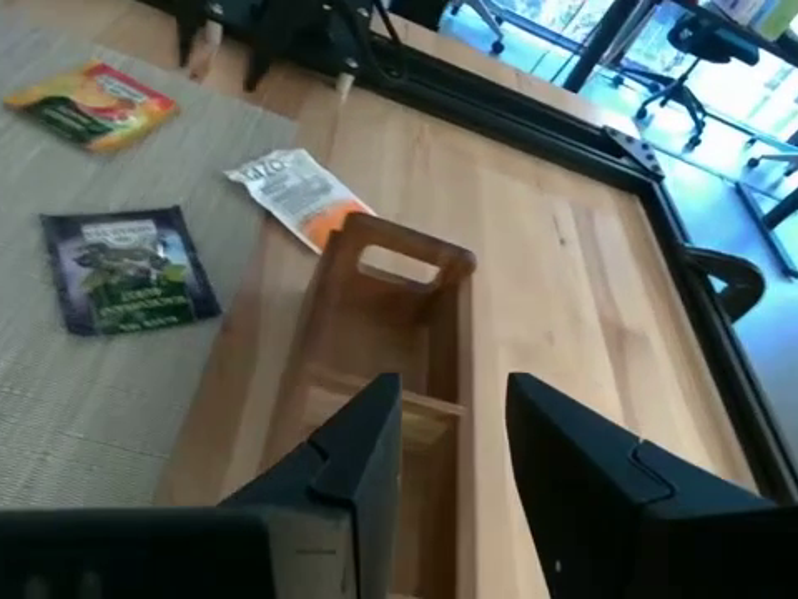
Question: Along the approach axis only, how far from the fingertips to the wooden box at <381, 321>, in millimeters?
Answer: 178

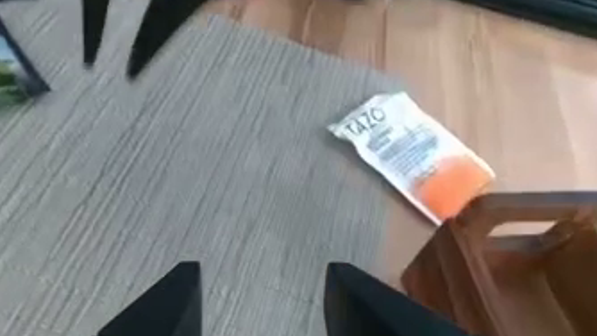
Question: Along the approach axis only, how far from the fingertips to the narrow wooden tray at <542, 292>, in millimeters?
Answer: 146

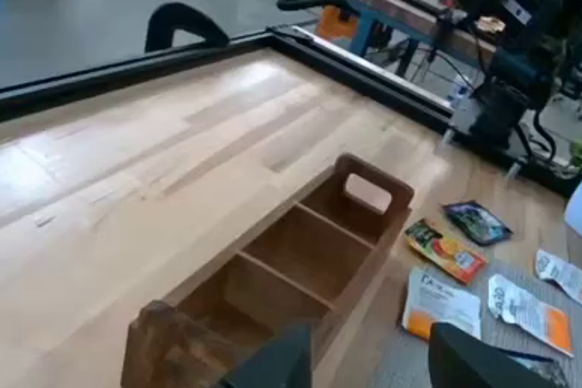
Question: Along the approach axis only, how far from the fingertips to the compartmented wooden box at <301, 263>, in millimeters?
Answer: 243

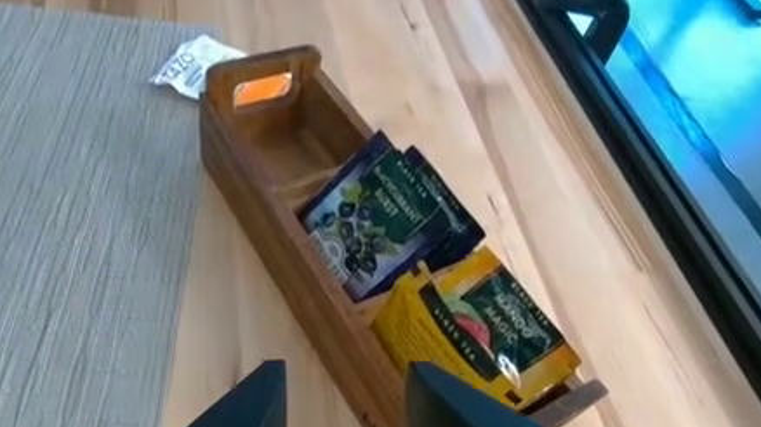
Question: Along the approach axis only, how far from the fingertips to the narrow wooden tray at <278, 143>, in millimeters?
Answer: 271

